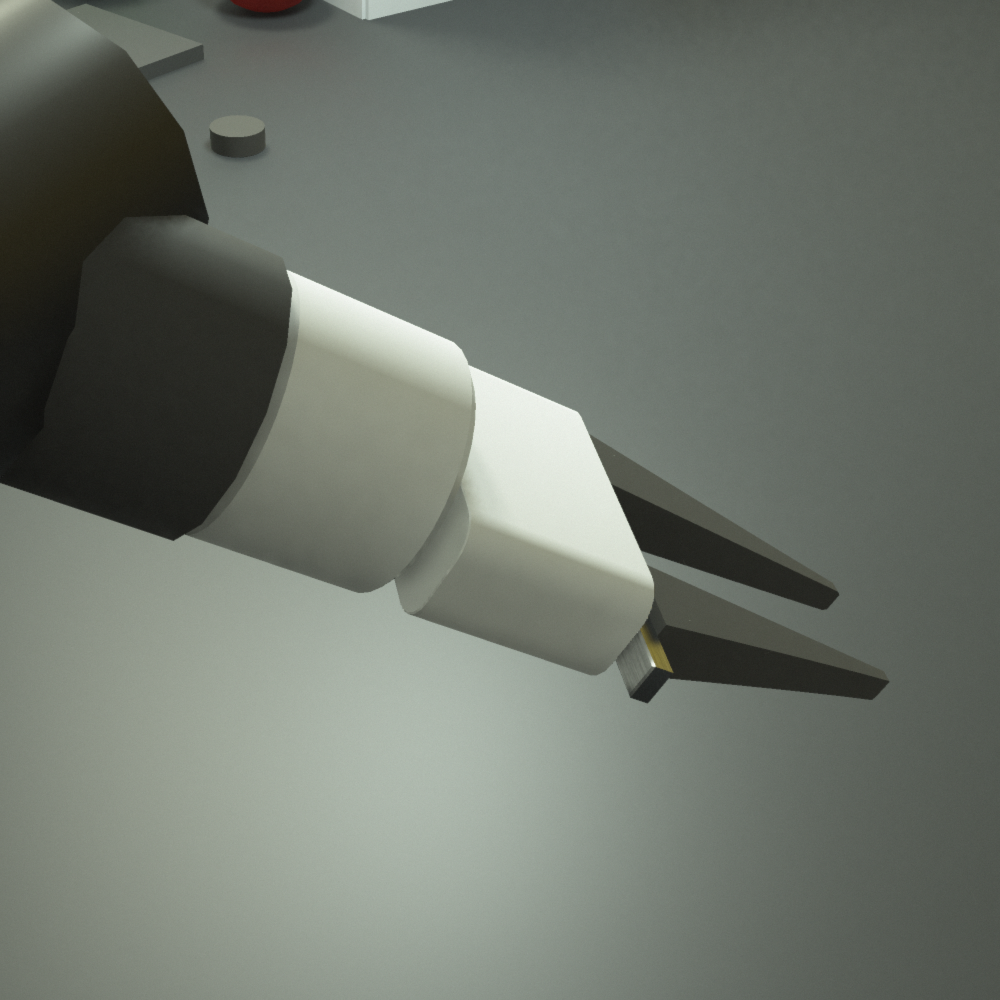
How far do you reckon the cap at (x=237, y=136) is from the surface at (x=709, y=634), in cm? Approximately 60.5 cm.
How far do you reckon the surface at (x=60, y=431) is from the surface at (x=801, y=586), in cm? Approximately 22.1 cm.
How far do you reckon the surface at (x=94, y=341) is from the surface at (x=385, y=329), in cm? Approximately 6.9 cm.
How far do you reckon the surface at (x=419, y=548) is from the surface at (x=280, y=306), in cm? Approximately 6.1 cm.
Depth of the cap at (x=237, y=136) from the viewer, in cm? Approximately 90.9 cm.
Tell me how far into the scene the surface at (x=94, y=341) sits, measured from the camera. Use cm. Approximately 31.3 cm.
